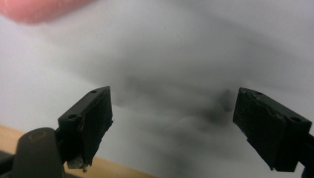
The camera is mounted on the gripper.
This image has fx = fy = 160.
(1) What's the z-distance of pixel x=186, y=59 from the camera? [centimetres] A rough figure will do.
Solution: 11
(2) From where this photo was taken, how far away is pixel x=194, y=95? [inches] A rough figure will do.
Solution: 5
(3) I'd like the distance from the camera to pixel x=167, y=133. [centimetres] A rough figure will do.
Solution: 12
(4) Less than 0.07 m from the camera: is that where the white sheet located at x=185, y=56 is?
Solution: no
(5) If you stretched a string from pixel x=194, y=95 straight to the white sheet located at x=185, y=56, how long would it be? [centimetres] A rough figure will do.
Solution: 3
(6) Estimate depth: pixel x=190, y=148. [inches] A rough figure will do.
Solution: 5
